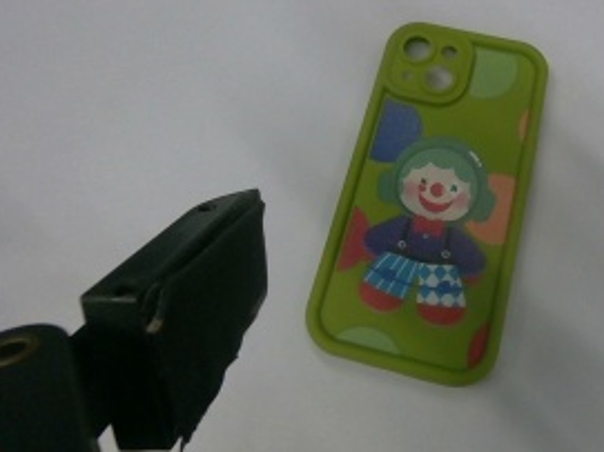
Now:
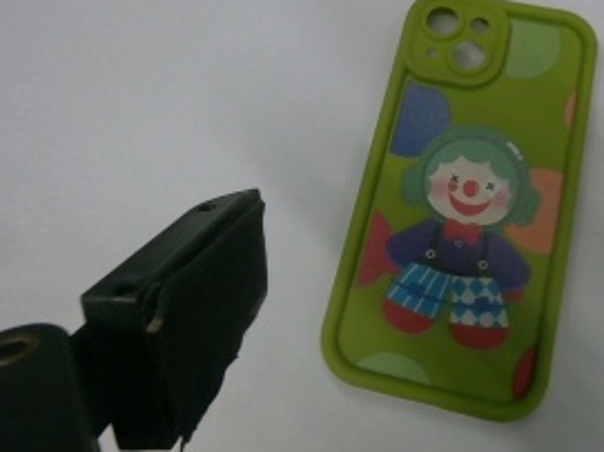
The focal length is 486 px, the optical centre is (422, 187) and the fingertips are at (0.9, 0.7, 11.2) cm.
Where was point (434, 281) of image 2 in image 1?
[404, 267]
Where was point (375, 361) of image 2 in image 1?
[352, 334]
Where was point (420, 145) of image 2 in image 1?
[395, 153]
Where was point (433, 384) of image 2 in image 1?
[401, 353]
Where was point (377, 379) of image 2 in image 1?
[353, 349]
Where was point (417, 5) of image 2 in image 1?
[396, 35]
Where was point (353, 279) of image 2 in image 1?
[335, 264]
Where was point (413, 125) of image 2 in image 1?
[389, 136]
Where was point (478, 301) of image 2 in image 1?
[440, 285]
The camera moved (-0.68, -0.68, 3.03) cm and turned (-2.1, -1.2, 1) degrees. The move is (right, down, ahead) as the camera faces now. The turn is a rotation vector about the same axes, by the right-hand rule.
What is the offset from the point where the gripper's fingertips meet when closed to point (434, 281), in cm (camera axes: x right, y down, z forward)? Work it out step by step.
In image 1: (404, 267)
Lens distortion: small
With the camera's turn undone = (404, 267) rotated by (2.1, 1.2, -1) degrees = (415, 249)
Shift in y = 249 − 281 = -32 px
Pixels from centre = 249 − 187 = 62 px
Depth = (focal length × move down − pixels from centre × move ahead) ÷ shift = (486 × (-0.68) − 62 × 3.03) ÷ (-32) = (-330.48 − 187.86) ÷ (-32) = -518.34 ÷ (-32) = 16.2 cm
Right of the camera = (x − centre x) × depth ÷ focal length = (434 − 422) × 16.2 ÷ 486 = 0.4 cm
Down from the camera = (y − centre y) × depth ÷ focal length = (281 − 187) × 16.2 ÷ 486 = 3.1 cm
Offset = (right, down, depth) − fingertips = (0.4, 3.1, 16.2) − (0.9, 0.7, 11.2) = (-0.5, 2.4, 5.0) cm
Would closing now pinch that exact spot? no
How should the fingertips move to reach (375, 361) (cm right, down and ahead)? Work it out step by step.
In image 1: (352, 334)
Lens distortion: small
With the camera's turn undone = (352, 334) rotated by (2.1, 1.2, -1) degrees = (365, 315)
Shift in y = 315 − 361 = -46 px
Pixels from centre = 315 − 187 = 128 px
Depth = (focal length × move down − pixels from centre × move ahead) ÷ shift = (486 × (-0.68) − 128 × 3.03) ÷ (-46) = (-330.48 − 387.84) ÷ (-46) = -718.32 ÷ (-46) = 15.6 cm
Right of the camera = (x − centre x) × depth ÷ focal length = (375 − 422) × 15.6 ÷ 486 = -1.5 cm
Down from the camera = (y − centre y) × depth ÷ focal length = (361 − 187) × 15.6 ÷ 486 = 5.6 cm
Offset = (right, down, depth) − fingertips = (-1.5, 5.6, 15.6) − (0.9, 0.7, 11.2) = (-2.4, 4.9, 4.4) cm
Would closing now pinch that exact spot? no
